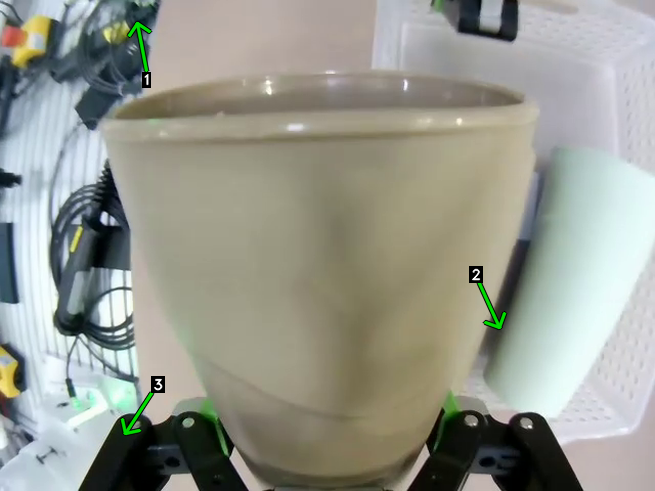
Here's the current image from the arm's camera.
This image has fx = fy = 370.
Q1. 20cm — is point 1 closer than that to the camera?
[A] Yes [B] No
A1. B

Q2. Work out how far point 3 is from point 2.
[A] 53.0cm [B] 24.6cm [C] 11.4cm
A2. B

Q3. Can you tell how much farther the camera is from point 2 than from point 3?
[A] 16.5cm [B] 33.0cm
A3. A

